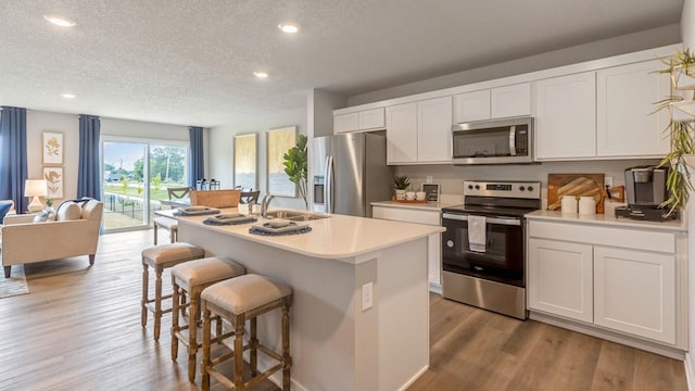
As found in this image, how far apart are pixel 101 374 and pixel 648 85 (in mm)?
4342

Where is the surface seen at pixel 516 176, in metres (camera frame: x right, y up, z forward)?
(1.77, 0.20, 3.60)

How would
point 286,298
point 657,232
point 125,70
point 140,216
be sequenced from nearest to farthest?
point 286,298 → point 657,232 → point 125,70 → point 140,216

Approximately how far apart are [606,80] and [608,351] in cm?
209

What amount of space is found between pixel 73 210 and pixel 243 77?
9.77ft

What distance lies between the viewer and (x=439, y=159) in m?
3.90

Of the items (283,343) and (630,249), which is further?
(630,249)

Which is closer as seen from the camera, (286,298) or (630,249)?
(286,298)

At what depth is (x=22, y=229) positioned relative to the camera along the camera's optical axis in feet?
13.7

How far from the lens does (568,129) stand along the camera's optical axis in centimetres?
300

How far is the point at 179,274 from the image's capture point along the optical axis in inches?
87.5

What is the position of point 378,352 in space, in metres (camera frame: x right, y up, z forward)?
(0.17, -0.84, 1.83)

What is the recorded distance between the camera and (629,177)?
261cm

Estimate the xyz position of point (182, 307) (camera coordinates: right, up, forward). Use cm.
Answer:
(-132, -90, 276)

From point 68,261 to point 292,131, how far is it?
3944 mm

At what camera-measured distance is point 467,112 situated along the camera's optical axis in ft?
11.9

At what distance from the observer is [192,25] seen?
9.05 feet

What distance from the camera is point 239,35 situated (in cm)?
295

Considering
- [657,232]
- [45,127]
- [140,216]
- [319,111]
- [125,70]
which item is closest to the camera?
[657,232]

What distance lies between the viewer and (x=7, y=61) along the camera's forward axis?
3.59 m

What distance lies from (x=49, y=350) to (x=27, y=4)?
8.07ft

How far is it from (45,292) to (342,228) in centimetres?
361

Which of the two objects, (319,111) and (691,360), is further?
(319,111)
